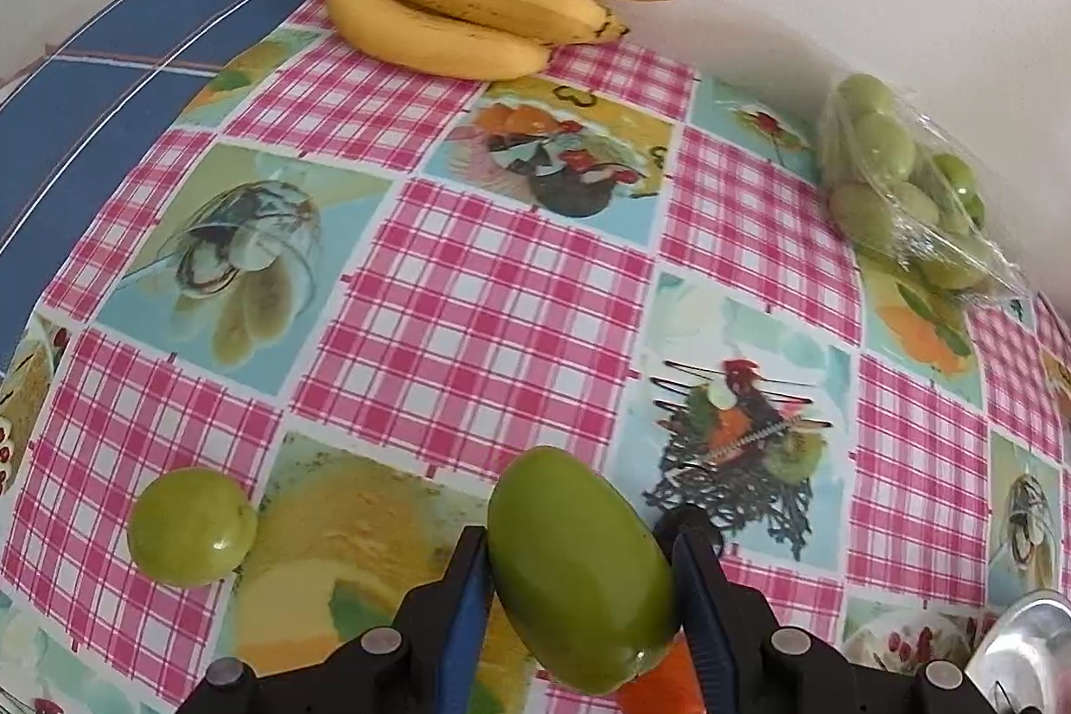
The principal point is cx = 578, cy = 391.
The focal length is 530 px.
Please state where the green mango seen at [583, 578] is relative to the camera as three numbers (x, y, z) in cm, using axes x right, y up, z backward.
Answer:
0.1, -3.2, -9.6
